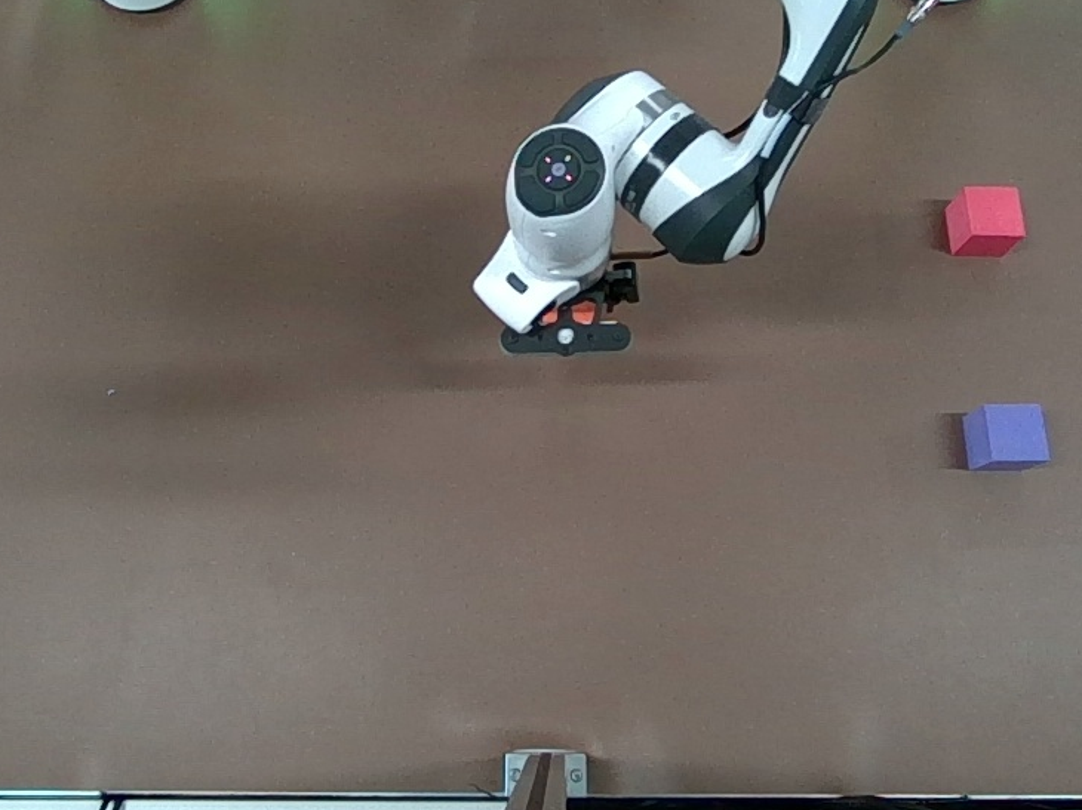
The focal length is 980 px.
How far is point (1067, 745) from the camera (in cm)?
96.5
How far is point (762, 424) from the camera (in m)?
1.084
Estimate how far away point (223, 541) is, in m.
1.051
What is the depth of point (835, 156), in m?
1.200
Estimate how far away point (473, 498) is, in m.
1.062
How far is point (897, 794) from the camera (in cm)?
95.2
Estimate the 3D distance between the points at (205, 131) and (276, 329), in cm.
28.8
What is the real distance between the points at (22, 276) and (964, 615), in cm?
112.2
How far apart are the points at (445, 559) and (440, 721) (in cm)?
16.0
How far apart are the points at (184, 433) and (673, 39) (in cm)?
77.1
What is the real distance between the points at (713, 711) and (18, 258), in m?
0.943
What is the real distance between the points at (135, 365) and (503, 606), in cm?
50.3
